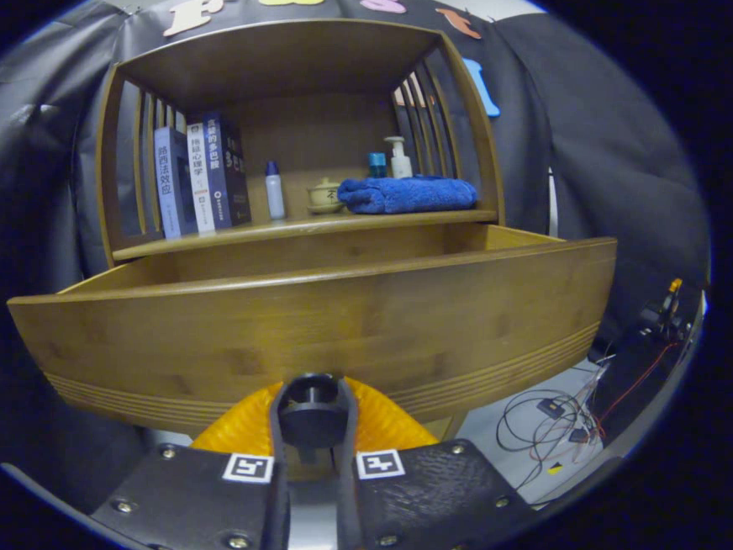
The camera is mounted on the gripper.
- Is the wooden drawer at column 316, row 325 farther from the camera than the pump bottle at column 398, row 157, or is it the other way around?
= pump bottle
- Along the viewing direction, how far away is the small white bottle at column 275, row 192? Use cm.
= 50
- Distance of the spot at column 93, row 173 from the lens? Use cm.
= 39
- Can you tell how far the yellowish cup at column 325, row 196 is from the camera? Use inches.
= 20
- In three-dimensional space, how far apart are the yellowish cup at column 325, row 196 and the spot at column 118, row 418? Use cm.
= 51
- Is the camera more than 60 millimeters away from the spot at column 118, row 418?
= yes
